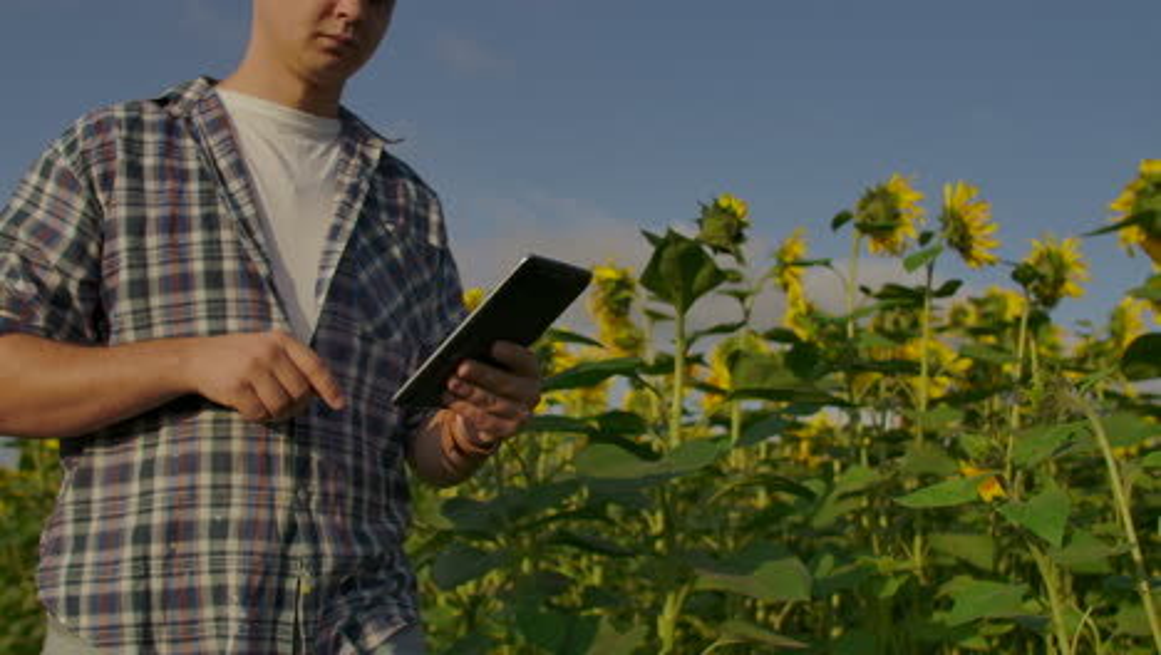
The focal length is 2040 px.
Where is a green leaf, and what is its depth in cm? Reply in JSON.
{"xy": [646, 467], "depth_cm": 248.1}
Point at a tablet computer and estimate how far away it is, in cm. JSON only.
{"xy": [499, 323], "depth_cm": 206.7}
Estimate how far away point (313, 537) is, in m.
2.167
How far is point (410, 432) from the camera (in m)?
2.391
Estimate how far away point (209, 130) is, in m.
2.304
